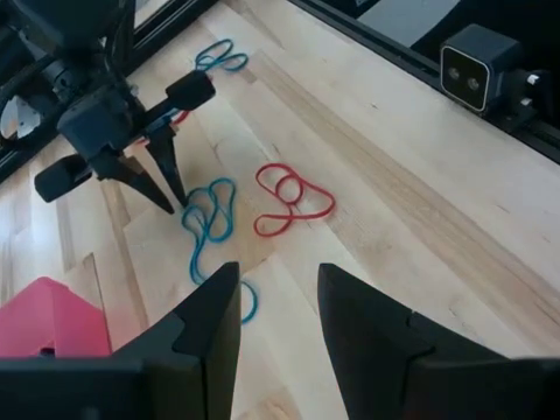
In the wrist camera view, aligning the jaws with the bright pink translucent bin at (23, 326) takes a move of two hundred twenty-three millimetres to the left and one hundred sixty-eight millimetres down.
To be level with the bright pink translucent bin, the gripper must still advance two hundred two millimetres.
